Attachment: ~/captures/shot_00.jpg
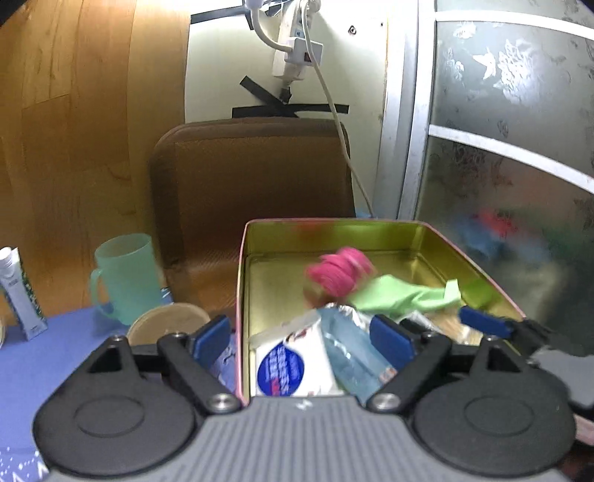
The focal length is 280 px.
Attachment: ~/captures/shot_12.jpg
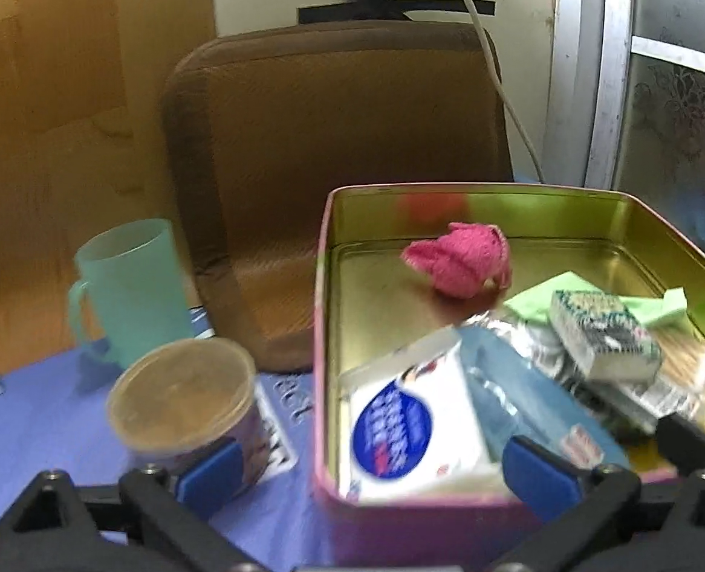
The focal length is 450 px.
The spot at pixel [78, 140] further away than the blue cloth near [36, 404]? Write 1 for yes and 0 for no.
1
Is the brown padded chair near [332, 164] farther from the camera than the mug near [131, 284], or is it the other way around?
The more distant is the brown padded chair.
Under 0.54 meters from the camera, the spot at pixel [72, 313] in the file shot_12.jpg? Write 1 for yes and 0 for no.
1
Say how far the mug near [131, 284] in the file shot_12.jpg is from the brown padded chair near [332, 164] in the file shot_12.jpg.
approx 0.215 meters
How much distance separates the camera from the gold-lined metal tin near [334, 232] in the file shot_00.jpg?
That's 0.434 meters.
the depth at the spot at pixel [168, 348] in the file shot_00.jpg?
Depth: 0.082 meters.
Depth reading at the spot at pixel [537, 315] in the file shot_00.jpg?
Approximately 0.376 meters.
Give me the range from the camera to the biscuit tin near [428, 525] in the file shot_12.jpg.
Maybe 0.145 meters.
